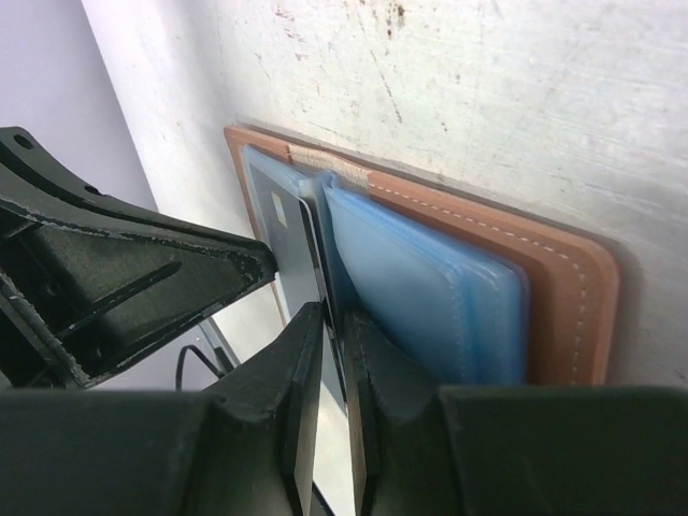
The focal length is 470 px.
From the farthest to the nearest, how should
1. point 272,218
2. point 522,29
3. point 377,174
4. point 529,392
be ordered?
point 272,218
point 377,174
point 522,29
point 529,392

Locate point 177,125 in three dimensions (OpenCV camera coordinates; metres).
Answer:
(-0.106, -0.085, 0.296)

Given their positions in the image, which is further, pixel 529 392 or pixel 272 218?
pixel 272 218

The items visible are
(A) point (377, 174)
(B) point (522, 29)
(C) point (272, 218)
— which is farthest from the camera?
(C) point (272, 218)

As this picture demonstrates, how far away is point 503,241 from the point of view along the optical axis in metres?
0.082

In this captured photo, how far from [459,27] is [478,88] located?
10 millimetres

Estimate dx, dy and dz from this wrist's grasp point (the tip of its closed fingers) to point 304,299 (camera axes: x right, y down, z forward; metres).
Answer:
(-0.011, -0.003, 0.017)

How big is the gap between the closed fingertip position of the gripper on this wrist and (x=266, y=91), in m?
0.076

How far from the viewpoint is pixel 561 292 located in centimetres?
7.5

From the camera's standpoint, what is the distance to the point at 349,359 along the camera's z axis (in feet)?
0.382

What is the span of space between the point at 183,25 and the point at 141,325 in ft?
0.431

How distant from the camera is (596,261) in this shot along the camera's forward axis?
0.220 ft

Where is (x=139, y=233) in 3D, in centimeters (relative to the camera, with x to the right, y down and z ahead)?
(-7.5, -0.9, 17.1)

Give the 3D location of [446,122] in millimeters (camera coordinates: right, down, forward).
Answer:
(19, -25, 86)

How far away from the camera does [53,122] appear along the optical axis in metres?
0.544

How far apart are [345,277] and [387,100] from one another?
0.055m

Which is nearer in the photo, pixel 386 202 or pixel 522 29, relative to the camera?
pixel 522 29

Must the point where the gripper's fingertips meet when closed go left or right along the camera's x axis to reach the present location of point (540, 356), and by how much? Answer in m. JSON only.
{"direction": "right", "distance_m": 0.039}

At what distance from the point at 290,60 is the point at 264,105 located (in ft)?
0.101

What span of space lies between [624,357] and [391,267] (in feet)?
0.165

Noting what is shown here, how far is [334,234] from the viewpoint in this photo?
0.435 feet

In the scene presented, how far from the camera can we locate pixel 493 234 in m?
0.083

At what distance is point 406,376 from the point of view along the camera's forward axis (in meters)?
0.087

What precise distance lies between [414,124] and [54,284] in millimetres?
150

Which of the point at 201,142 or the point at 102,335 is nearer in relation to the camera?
the point at 102,335

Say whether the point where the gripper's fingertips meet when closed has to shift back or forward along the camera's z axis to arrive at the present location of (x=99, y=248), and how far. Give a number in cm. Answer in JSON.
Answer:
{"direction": "forward", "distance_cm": 2.2}

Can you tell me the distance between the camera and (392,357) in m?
0.097
